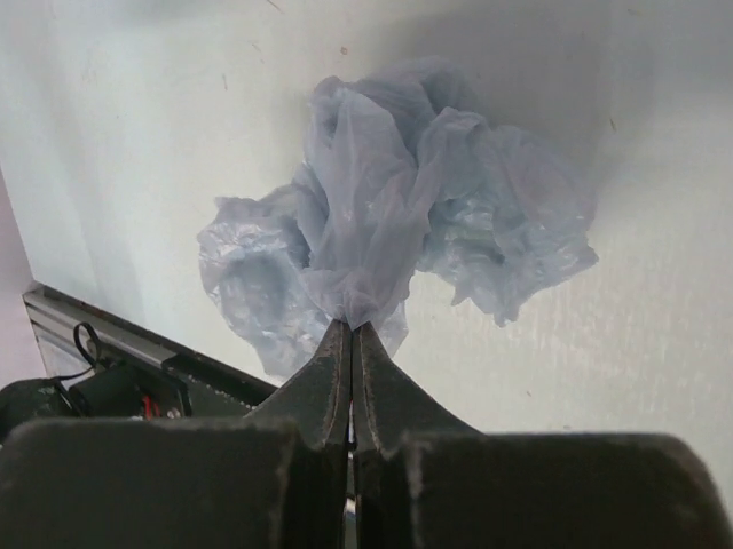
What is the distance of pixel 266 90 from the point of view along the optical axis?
31.3cm

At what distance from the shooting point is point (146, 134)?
40.8 centimetres

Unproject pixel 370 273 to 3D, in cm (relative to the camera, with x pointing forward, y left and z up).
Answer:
(14.4, -0.1, 0.0)

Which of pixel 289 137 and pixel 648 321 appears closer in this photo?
pixel 648 321

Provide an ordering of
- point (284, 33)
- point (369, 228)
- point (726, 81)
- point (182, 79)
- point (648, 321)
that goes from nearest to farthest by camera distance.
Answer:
point (369, 228), point (726, 81), point (648, 321), point (284, 33), point (182, 79)

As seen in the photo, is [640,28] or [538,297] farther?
[538,297]

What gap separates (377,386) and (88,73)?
1.532 ft

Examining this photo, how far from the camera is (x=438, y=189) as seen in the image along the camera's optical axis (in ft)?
0.536

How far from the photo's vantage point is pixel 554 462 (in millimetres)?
32

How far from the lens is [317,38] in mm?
278

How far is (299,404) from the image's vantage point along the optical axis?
3.30 inches

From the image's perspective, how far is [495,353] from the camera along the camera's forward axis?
273mm

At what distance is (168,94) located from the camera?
0.374 metres

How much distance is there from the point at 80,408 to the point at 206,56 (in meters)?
0.378

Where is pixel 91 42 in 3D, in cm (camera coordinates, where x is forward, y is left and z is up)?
(41.6, 23.7, 19.9)

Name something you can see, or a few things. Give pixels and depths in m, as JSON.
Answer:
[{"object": "trash bag", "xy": [406, 195], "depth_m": 0.156}]

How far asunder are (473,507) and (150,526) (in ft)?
0.064

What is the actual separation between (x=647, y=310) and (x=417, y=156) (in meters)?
0.132
